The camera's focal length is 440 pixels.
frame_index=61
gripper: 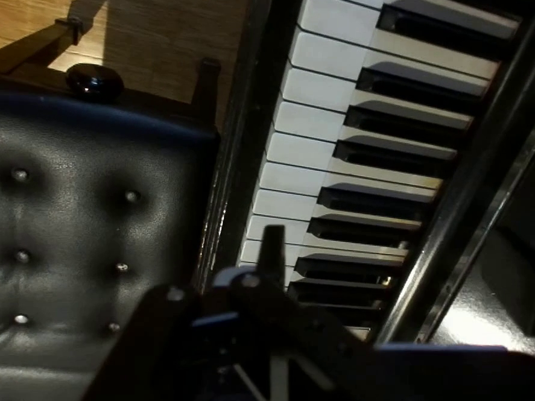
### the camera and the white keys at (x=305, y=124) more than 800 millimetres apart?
no

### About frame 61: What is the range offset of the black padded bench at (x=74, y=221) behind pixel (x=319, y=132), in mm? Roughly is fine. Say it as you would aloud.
three hundred fifty-two millimetres

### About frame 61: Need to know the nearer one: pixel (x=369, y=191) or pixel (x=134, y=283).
pixel (x=369, y=191)

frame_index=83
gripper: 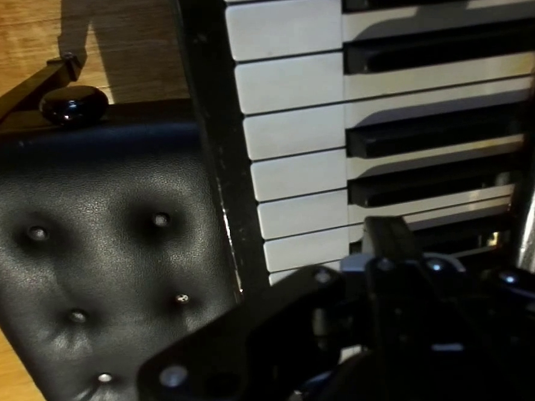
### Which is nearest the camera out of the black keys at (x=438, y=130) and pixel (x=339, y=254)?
the black keys at (x=438, y=130)

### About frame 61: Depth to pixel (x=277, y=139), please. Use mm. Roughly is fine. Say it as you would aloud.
three hundred seventeen millimetres

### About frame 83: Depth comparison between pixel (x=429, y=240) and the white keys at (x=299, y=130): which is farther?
pixel (x=429, y=240)

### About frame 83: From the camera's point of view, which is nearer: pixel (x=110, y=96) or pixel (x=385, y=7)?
pixel (x=385, y=7)

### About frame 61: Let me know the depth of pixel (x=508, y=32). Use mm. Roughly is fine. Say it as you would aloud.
two hundred seventy-seven millimetres

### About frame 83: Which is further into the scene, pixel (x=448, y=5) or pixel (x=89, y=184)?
pixel (x=89, y=184)

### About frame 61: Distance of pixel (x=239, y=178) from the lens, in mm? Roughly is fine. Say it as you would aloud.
three hundred fifty-five millimetres

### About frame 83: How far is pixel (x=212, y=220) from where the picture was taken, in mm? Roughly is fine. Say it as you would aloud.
five hundred sixty-eight millimetres

